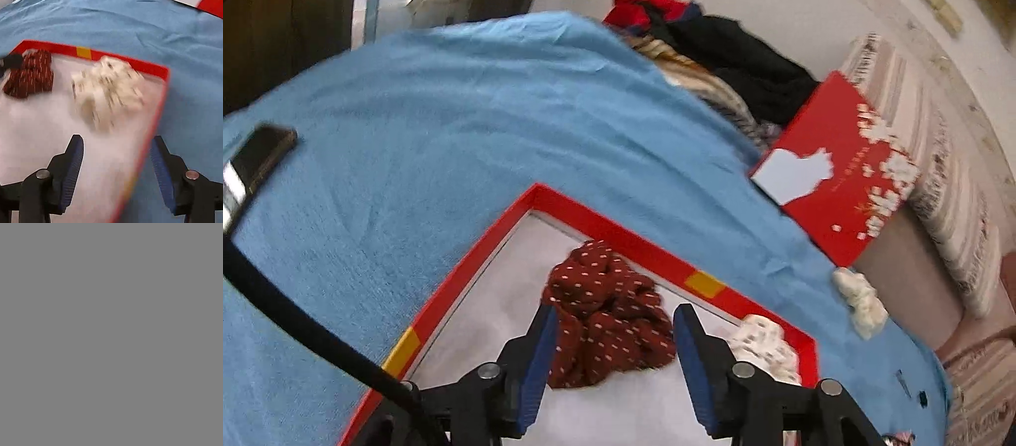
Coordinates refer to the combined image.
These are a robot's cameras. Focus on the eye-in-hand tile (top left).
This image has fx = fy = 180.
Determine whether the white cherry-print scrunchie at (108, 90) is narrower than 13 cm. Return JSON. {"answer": true}
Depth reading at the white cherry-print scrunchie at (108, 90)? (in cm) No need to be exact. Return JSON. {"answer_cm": 19}
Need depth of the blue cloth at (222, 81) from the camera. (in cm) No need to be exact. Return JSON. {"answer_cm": 23}
